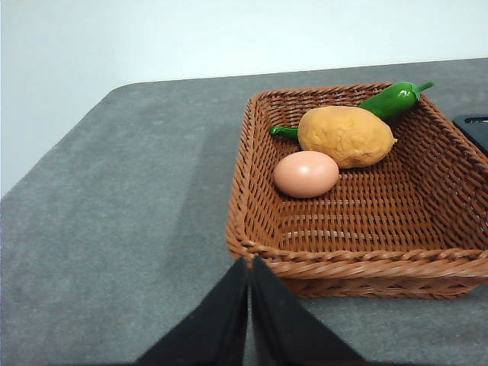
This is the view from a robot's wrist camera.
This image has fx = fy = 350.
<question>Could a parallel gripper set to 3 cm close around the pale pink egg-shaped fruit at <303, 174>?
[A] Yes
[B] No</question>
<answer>B</answer>
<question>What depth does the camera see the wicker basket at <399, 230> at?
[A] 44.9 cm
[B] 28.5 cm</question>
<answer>B</answer>
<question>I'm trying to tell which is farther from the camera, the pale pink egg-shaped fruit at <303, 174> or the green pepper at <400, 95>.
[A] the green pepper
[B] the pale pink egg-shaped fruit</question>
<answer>A</answer>
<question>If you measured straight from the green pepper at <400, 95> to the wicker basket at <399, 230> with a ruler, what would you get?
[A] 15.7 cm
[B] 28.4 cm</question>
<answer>A</answer>
